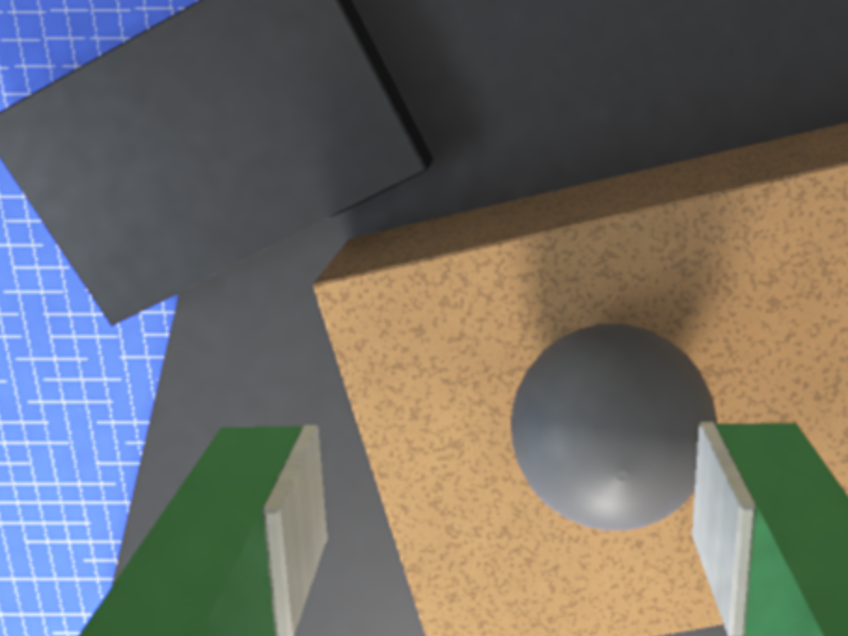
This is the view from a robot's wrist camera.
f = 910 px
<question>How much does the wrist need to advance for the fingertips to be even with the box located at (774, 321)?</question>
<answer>0.129 meters</answer>
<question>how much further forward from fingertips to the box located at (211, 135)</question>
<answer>0.168 meters</answer>
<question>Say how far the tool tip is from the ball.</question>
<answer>0.086 meters</answer>
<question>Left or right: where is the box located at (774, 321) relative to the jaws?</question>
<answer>right</answer>
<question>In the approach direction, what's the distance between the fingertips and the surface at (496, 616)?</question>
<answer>0.133 meters</answer>
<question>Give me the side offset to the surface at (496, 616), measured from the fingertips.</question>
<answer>0.004 meters to the left</answer>
